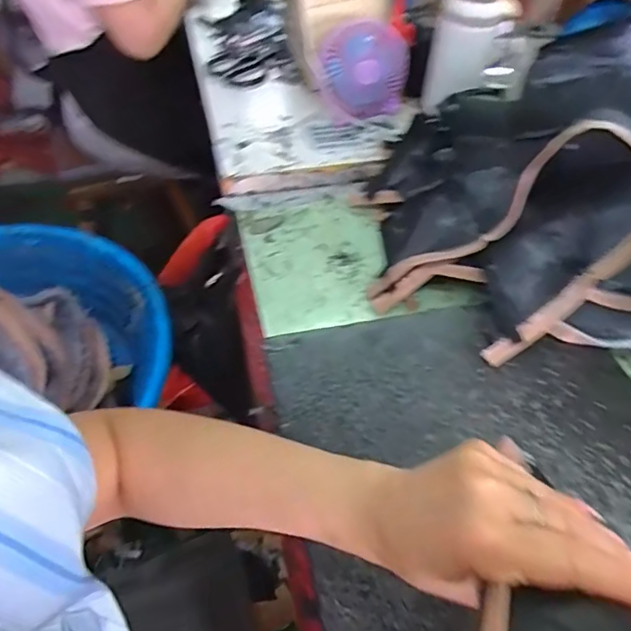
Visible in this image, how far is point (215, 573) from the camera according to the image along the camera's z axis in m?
0.56

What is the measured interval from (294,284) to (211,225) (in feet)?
0.51

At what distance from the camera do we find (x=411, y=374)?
0.49m

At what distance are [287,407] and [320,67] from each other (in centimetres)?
51.6

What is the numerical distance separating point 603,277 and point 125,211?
1.24 m

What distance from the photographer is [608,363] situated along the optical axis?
0.52 metres

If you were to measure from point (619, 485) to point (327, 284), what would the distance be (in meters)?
0.34

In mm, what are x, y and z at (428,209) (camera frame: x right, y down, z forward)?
(140, -132, 620)

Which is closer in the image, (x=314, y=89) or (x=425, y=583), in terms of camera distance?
(x=425, y=583)

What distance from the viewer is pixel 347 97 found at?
72.0cm

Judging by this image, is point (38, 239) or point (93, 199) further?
point (93, 199)

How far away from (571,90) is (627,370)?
30.9cm

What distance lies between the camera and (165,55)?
858 millimetres

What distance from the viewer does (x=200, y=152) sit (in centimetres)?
118.6

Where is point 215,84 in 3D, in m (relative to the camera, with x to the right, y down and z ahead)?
(-0.157, -0.365, 0.785)

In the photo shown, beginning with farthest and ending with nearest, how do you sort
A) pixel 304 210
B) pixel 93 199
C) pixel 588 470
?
pixel 93 199 → pixel 304 210 → pixel 588 470

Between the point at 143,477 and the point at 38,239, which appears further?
the point at 38,239

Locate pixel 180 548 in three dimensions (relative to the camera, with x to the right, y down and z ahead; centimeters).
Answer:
(-15.1, 26.0, 58.9)

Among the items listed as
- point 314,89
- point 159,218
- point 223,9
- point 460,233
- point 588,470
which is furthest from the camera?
point 159,218

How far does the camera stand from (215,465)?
1.059ft

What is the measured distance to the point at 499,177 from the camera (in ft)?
1.92

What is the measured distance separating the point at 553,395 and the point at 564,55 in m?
0.38

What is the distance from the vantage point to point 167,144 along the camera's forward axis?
1.13 m
